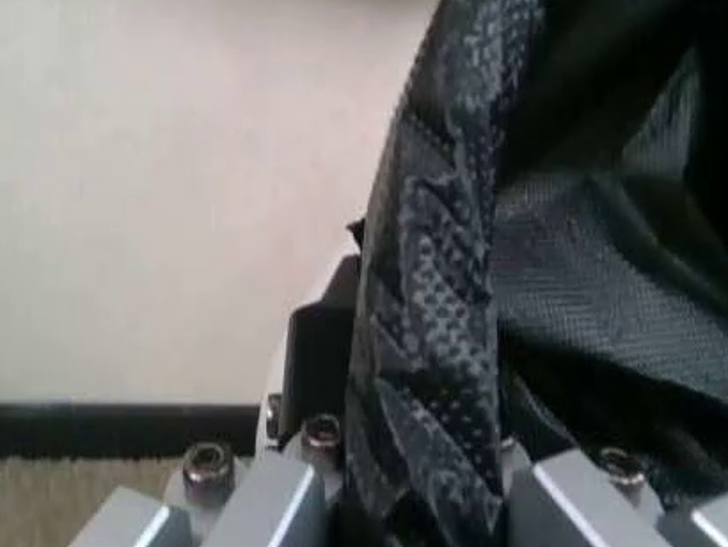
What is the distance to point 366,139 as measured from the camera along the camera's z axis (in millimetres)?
501

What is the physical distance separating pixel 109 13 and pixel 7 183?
125 mm

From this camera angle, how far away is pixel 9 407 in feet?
1.601

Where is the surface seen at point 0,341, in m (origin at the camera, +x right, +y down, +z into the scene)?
(-0.306, 0.043, 0.461)

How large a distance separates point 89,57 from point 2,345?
0.680 feet

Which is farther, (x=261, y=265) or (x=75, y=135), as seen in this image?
(x=261, y=265)

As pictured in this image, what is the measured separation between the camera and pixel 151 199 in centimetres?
45.5

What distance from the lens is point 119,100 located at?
0.413 metres

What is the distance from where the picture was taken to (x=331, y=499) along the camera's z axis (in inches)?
3.53

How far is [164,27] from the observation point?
0.403m

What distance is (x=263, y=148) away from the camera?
0.471 meters

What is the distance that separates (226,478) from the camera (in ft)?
0.290

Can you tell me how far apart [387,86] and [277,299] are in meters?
0.178

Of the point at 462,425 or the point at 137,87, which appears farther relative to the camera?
the point at 137,87

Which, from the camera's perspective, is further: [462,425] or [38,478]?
[38,478]

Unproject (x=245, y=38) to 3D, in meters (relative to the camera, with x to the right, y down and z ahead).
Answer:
(-0.088, -0.131, 0.427)

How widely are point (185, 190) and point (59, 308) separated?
0.434 feet
